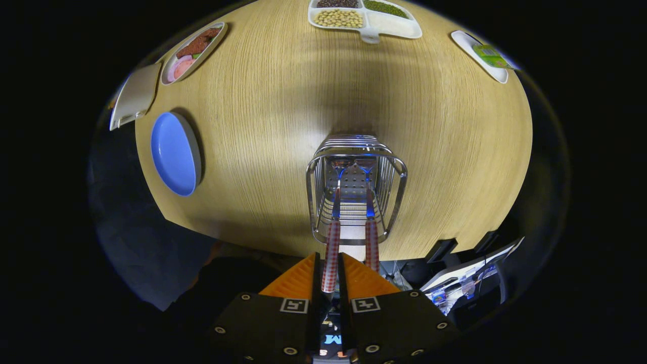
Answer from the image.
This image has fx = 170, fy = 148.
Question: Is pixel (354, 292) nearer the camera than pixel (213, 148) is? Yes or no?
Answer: yes

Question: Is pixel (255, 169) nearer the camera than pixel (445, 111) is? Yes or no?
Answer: no

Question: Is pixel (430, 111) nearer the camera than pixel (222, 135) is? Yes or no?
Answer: yes

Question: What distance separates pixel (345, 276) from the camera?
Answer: I'd estimate 9.9 cm.

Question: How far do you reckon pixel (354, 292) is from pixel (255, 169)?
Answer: ~22.4 cm

